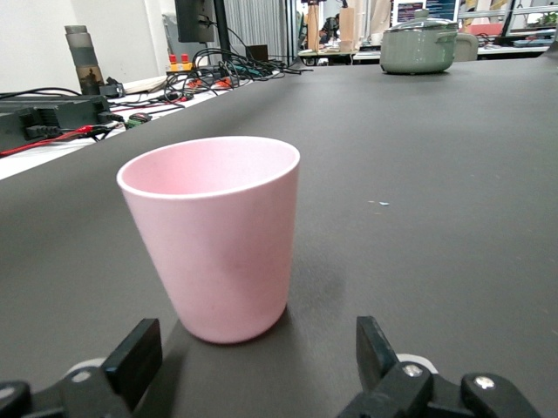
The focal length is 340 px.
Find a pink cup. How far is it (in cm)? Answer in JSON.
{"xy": [212, 200], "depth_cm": 11.1}
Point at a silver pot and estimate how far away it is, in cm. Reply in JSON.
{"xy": [419, 45], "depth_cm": 108.0}
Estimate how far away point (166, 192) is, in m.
0.164
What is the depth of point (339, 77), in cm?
116.2
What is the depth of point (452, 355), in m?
0.144
